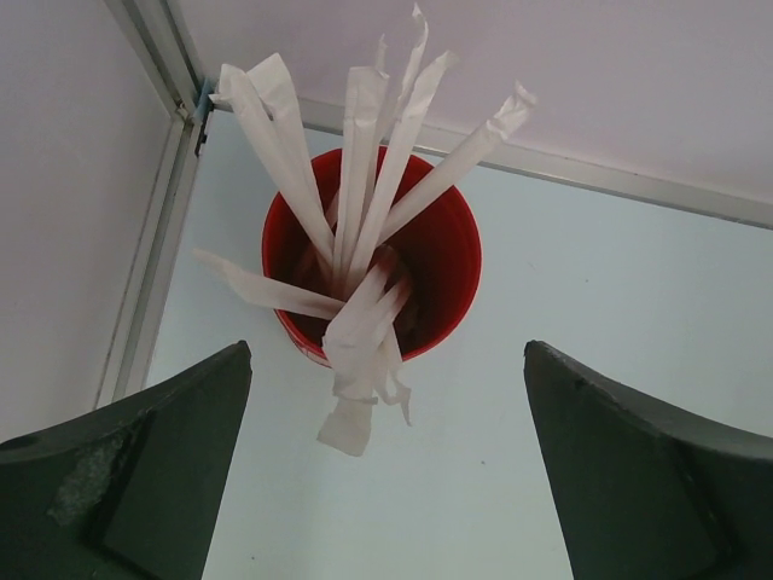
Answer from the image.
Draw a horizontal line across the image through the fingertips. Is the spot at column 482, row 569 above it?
No.
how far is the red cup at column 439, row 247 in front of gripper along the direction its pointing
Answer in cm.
The red cup at column 439, row 247: 11.7 centimetres.
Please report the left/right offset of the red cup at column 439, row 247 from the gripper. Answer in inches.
Should be 1.2 inches to the right.
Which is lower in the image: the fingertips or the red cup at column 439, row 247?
In the image, the fingertips appear lower than the red cup at column 439, row 247.
